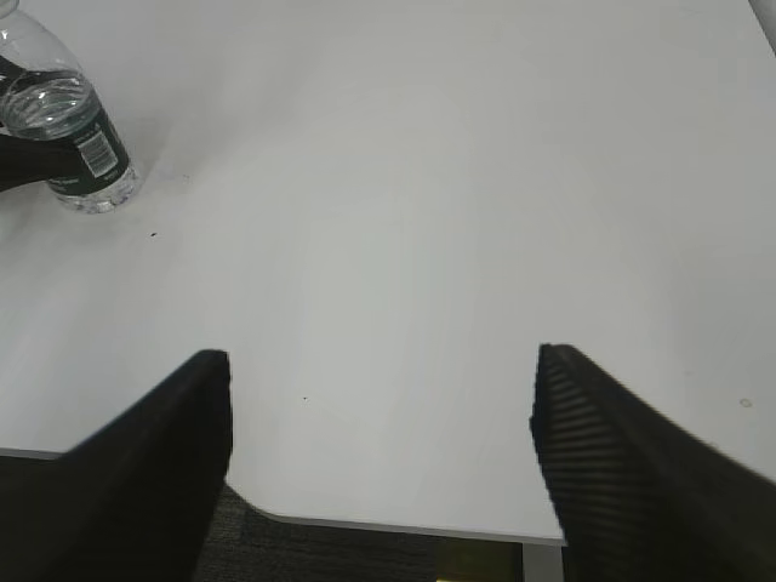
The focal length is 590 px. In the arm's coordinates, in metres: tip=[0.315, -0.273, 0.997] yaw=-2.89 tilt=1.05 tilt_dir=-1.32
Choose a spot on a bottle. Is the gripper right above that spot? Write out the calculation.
Bottle: at (67, 133)
Spot straight below the gripper: (375, 580)
Error right in the image ≈ -0.204 m
Error up in the image ≈ 0.258 m
Image right, in the arm's axes = (cos(yaw), sin(yaw)) = (cos(-2.89), sin(-2.89)) = (-0.969, -0.249)
Image up, in the arm's axes = (-sin(yaw), cos(yaw)) = (0.249, -0.969)
Move = error right × image right + error up × image up = -0.204 × (-0.969, -0.249) + 0.258 × (0.249, -0.969) = (0.262, -0.199) m
Goal = tip + move = (0.315, -0.273) + (0.262, -0.199) = (0.577, -0.472) m
Distance to move = √(0.262² + (-0.199)²) = 0.329 m
Lined up (within 0.02 m)? 0.329 ≥ 0.02, so no
